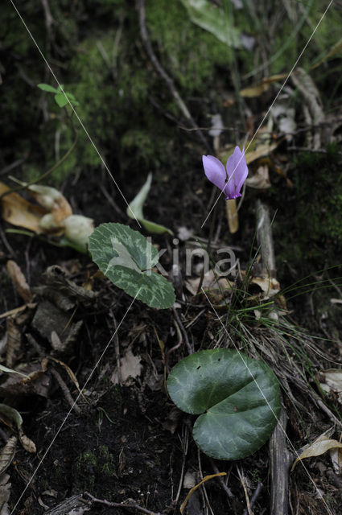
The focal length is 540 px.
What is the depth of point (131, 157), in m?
0.44
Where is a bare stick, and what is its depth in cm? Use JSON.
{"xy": [265, 239], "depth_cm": 37.4}
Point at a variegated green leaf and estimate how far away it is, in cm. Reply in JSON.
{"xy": [130, 264], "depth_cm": 32.4}
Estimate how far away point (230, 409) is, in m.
0.29
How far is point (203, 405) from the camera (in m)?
0.29
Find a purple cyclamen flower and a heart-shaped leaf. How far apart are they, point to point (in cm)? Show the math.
Purple cyclamen flower: pixel (227, 174), depth ~ 30.1 cm
Heart-shaped leaf: pixel (227, 401), depth ~ 29.5 cm
Offset in the image plane ~ 12.6 cm
Depth offset = 30.1 - 29.5 = 0.6 cm
Distance = sqrt(offset in the image plane**2 + depth offset**2) = sqrt(12.6**2 + 0.6**2) = 12.6 cm
